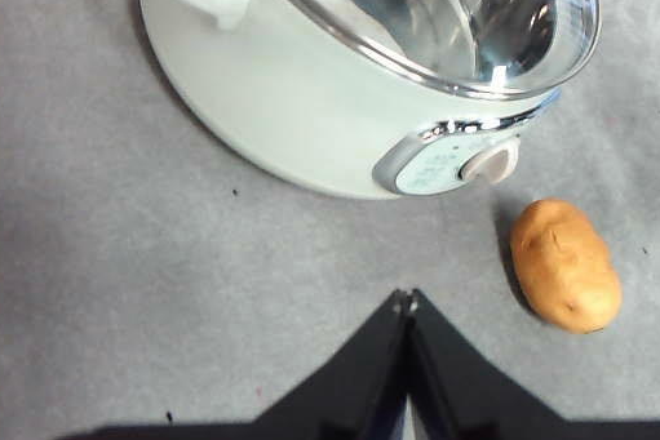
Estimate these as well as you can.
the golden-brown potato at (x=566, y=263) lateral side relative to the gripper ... Right.
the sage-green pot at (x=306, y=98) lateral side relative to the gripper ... Left.
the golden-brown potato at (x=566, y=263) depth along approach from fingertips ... 23.7 cm.
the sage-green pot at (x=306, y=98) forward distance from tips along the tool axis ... 16.6 cm.
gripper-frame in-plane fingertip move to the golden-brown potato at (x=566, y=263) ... Right: 10.3 cm and down: 10.8 cm.
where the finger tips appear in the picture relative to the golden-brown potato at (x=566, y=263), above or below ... Below.
